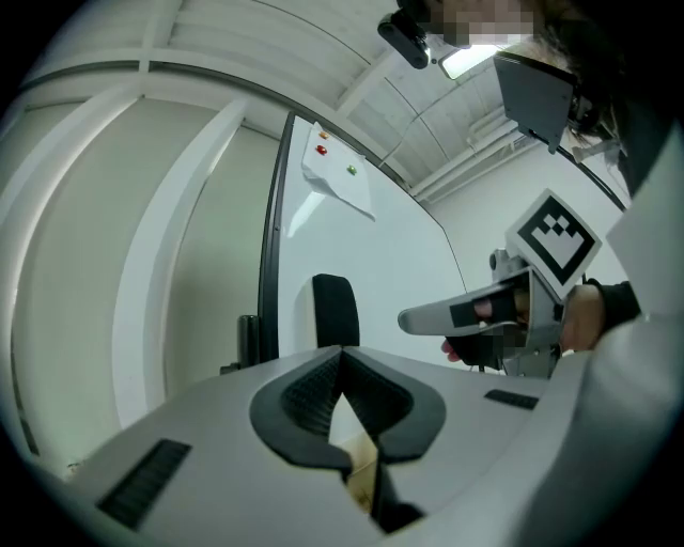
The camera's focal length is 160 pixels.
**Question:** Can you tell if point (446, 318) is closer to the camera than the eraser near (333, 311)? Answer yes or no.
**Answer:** Yes

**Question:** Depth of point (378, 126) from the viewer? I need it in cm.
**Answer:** About 130.9cm.

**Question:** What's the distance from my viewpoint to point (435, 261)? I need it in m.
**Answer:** Depth: 0.642m.

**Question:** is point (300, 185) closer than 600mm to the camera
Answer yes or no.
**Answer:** Yes

